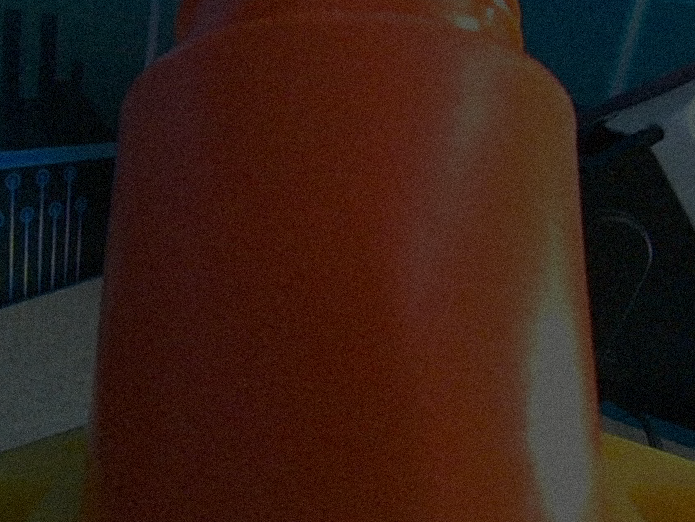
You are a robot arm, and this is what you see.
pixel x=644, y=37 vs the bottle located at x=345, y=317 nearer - the bottle located at x=345, y=317
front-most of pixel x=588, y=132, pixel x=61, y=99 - pixel x=588, y=132
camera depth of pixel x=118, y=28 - 713 millimetres
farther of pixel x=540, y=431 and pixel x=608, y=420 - pixel x=608, y=420
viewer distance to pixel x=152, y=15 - 754 millimetres
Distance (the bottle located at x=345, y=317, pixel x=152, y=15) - 802 millimetres
